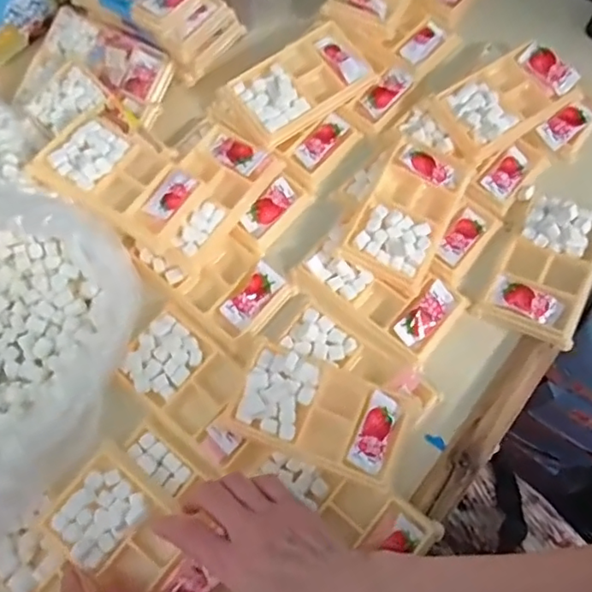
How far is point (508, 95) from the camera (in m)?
0.530
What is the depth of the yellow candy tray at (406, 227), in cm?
50.3
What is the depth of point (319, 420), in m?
0.432
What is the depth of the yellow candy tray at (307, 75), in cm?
55.1
